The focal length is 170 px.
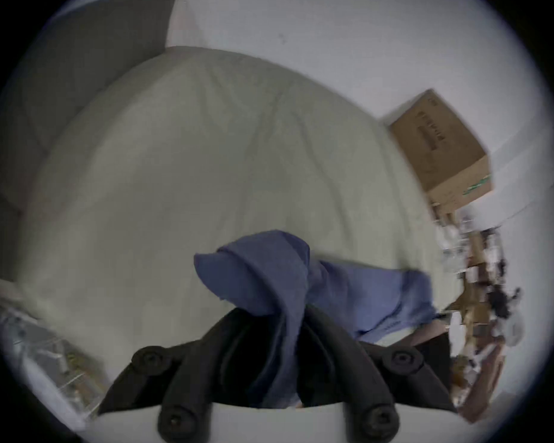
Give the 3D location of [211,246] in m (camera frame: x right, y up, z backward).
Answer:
(-0.093, -0.035, -0.227)

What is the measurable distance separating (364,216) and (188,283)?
15.23 inches

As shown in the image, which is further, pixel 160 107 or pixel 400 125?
pixel 400 125

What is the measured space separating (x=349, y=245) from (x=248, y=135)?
0.31m

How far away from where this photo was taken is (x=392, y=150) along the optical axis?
2.411ft

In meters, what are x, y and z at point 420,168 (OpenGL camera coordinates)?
(0.850, 0.315, -0.740)

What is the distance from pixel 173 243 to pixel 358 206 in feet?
1.28

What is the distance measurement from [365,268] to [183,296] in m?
0.33

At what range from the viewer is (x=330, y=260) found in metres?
0.29

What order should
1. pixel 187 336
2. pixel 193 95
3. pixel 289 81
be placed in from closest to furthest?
pixel 187 336
pixel 193 95
pixel 289 81

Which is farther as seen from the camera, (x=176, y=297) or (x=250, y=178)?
(x=250, y=178)

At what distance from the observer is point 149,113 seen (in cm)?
25.9

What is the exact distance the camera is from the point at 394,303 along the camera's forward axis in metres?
0.30

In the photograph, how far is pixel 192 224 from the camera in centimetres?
22.8

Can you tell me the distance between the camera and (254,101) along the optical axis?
40.3 centimetres

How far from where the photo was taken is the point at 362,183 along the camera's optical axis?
43.3 centimetres

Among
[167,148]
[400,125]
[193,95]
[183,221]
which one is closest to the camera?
[183,221]

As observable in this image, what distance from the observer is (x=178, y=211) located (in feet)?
0.74

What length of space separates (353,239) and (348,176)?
18.1cm

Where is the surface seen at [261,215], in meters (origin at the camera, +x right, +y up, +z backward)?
(-0.026, 0.010, -0.275)

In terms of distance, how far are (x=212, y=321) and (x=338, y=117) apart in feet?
2.49

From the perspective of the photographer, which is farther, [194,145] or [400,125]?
[400,125]

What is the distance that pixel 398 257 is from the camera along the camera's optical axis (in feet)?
1.25
